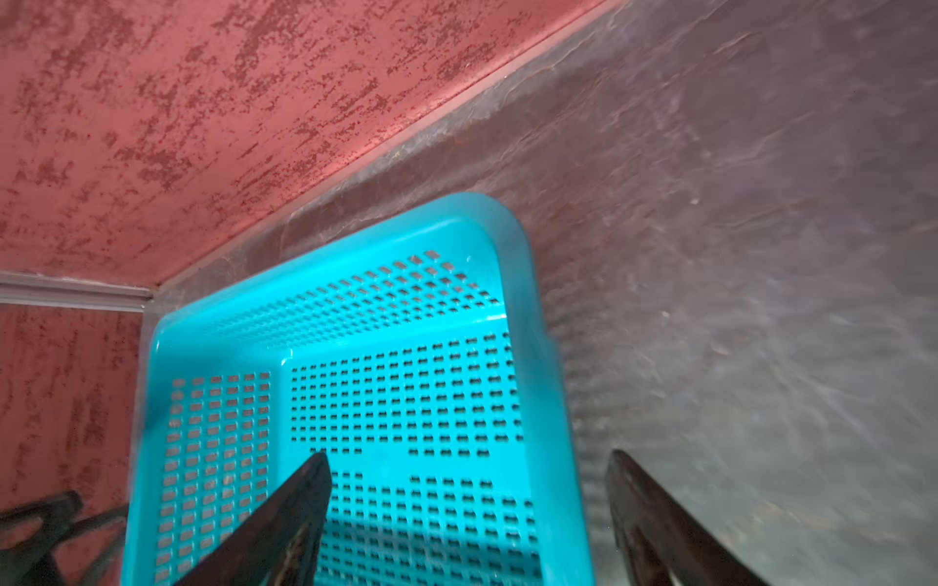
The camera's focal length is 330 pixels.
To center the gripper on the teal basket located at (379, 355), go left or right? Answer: left
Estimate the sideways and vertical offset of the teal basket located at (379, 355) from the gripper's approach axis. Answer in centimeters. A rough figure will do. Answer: left 8 centimeters, then down 10 centimeters
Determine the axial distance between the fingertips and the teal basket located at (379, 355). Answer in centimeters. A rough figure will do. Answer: 18 centimeters
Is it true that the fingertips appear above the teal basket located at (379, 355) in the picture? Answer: no
